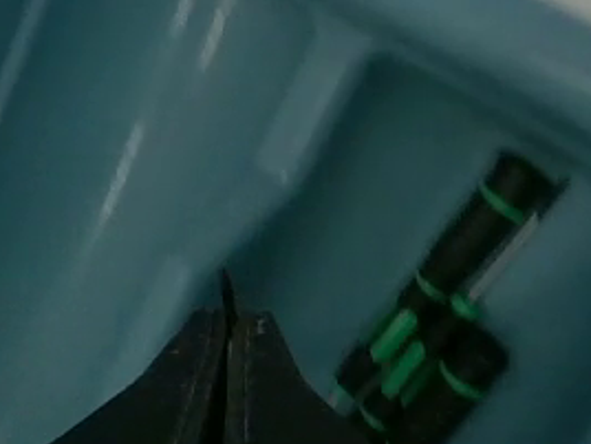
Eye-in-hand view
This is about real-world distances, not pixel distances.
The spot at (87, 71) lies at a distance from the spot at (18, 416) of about 0.149 m.
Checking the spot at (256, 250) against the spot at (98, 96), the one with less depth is the spot at (256, 250).
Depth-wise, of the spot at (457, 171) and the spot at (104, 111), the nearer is the spot at (457, 171).
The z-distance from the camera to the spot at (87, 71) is 0.314 m.
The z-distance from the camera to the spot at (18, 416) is 0.357 m.
